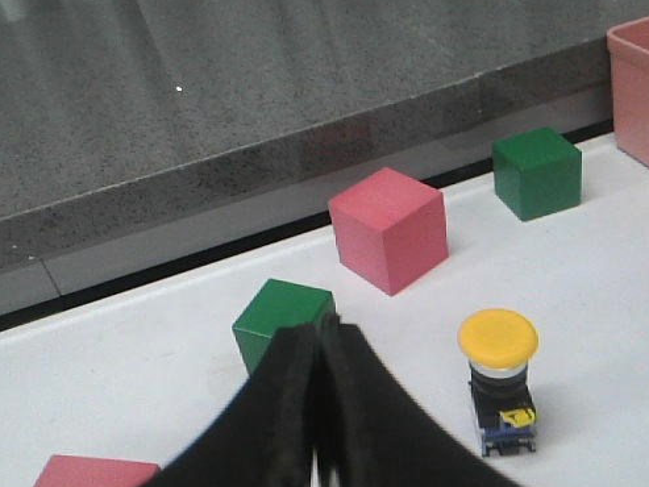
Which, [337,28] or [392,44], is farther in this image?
[337,28]

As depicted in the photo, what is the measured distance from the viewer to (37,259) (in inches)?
19.52

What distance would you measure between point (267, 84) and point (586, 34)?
0.274 metres

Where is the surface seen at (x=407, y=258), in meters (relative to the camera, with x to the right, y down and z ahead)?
(0.059, 0.011, 0.462)

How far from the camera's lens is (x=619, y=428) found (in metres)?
0.356

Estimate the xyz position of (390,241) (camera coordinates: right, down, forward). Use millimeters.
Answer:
(45, -1, 444)

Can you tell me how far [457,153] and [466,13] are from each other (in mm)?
172

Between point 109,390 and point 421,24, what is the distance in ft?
1.452

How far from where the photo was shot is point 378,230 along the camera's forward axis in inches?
17.23

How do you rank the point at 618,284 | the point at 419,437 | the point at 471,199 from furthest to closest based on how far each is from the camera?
1. the point at 471,199
2. the point at 618,284
3. the point at 419,437

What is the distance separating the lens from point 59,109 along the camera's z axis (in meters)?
0.632

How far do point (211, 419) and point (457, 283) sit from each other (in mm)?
194

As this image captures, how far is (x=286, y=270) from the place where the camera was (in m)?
0.517

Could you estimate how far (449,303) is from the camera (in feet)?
1.491

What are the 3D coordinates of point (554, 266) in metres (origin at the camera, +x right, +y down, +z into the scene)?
(0.163, 0.016, 0.462)

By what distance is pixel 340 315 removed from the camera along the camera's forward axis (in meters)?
0.465

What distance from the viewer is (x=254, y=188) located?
51.7 cm

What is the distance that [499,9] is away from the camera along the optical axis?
24.52 inches

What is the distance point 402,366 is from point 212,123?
25.9cm

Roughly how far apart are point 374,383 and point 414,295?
37.6 cm

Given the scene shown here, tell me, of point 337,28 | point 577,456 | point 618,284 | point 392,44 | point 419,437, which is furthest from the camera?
point 337,28

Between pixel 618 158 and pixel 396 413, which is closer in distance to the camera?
pixel 396 413

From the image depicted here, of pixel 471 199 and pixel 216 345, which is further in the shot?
pixel 471 199
